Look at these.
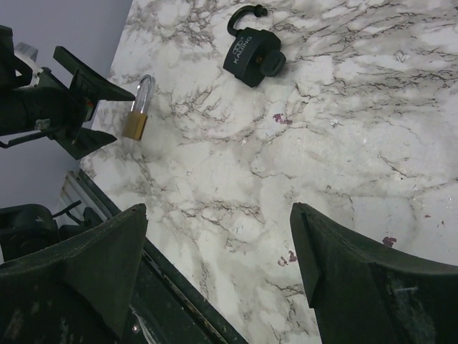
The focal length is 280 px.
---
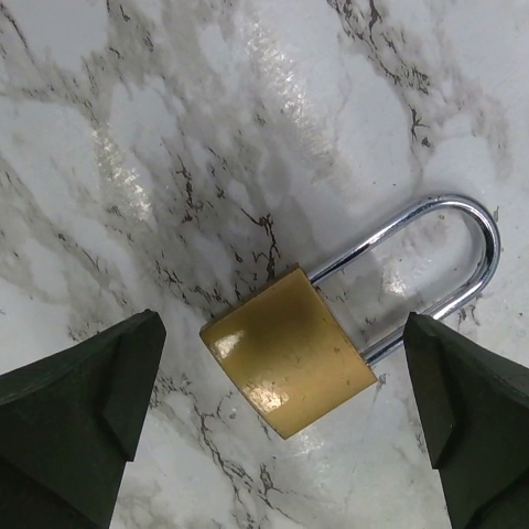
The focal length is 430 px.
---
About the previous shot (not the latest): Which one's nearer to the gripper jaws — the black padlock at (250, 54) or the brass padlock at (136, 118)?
the black padlock

